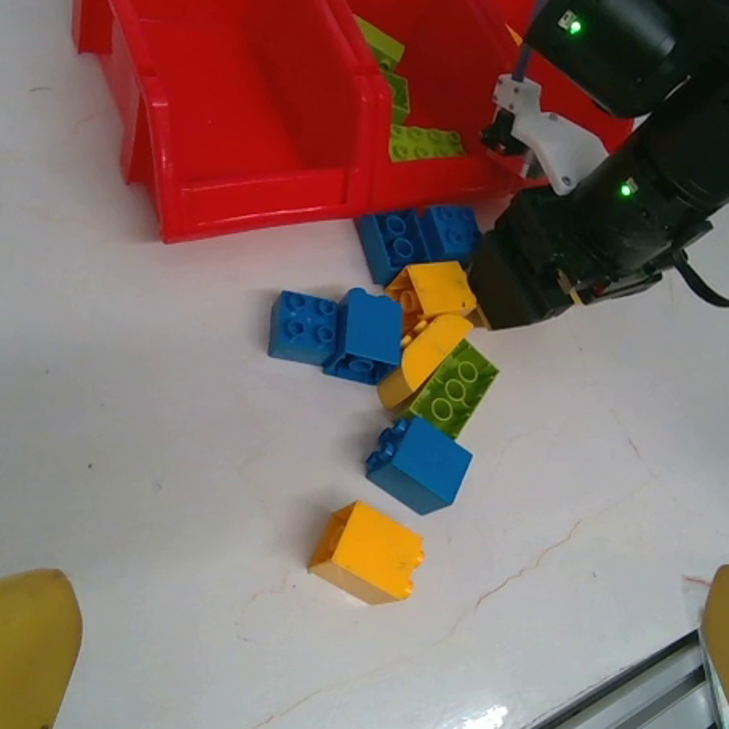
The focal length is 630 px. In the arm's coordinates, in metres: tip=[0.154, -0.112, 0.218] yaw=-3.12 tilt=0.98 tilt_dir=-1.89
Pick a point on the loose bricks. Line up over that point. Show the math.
Loose bricks: at (419, 384)
Spot straight below the gripper: (170, 647)
Offset right in the picture ~ 0.105 m
Offset up in the picture ~ 0.127 m
Picture right, in the arm's axes = (cos(yaw), sin(yaw)) = (cos(-3.12), sin(-3.12)) = (-1.000, -0.022)
Picture up, in the arm's axes = (-sin(yaw), cos(yaw)) = (0.022, -1.000)
Move = offset right * picture right + offset up * picture up = 0.105 * (-1.000, -0.022) + 0.127 * (0.022, -1.000) = (-0.102, -0.129) m
Goal = tip + move = (0.154, -0.112) + (-0.102, -0.129) = (0.052, -0.241) m
Length of the move = sqrt((-0.102)**2 + (-0.129)**2) = 0.164 m
Already lined up (within 0.02 m)? 0.164 >= 0.02, so no
